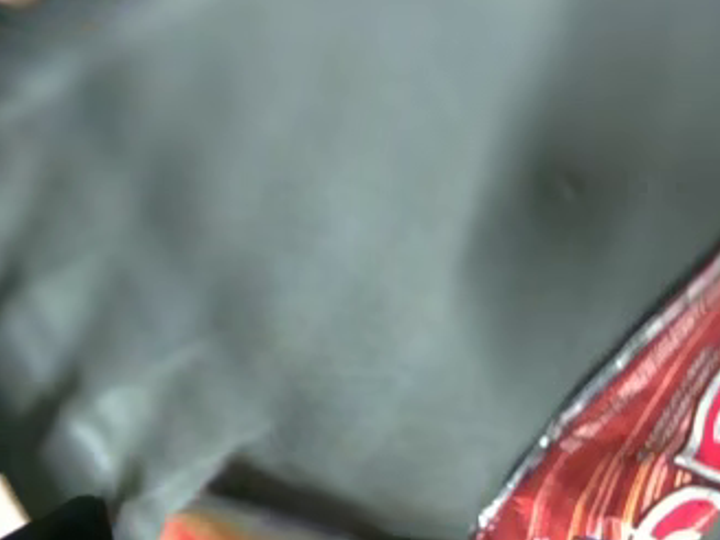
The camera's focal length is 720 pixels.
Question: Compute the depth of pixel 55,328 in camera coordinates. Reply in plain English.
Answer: Its depth is about 8.8 inches.

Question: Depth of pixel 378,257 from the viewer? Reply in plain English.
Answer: Looks like 7.9 inches.

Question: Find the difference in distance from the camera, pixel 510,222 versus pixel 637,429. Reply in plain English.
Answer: Approximately 1.0 inches.

